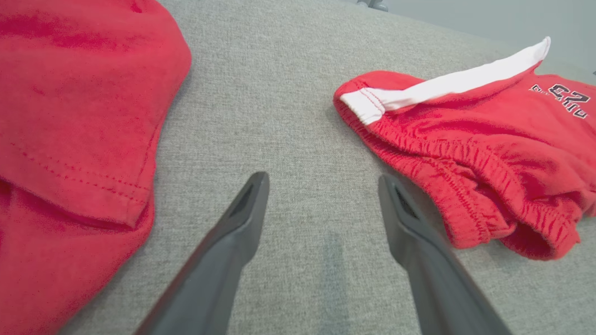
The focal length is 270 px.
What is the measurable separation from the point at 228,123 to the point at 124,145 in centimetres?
5.6

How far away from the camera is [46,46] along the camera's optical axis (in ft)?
0.35

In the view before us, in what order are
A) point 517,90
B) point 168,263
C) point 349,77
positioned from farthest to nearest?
point 517,90
point 349,77
point 168,263

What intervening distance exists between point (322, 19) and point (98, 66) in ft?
0.64

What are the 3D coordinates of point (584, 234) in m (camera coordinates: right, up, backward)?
(0.208, -0.049, -0.176)

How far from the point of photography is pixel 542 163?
0.13m

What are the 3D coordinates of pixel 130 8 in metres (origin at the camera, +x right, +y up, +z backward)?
(-0.090, 0.086, -0.145)

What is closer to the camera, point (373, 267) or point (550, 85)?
point (373, 267)

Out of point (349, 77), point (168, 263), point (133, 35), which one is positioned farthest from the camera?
point (349, 77)

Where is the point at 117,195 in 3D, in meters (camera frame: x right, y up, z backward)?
(-0.064, -0.010, -0.097)

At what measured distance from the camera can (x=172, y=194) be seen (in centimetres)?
12.5

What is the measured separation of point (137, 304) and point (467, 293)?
0.11 metres

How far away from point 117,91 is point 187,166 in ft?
0.14

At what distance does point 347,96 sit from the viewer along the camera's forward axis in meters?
0.15

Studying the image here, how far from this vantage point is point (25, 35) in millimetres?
107

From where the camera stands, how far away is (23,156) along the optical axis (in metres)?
0.08

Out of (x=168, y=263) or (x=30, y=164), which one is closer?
(x=30, y=164)

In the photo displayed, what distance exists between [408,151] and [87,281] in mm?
153

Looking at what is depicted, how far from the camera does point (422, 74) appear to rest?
0.761ft

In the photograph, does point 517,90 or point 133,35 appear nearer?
point 133,35

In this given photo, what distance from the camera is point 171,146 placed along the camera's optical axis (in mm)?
136

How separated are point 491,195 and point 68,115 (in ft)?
0.62

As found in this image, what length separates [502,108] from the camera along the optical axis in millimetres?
200
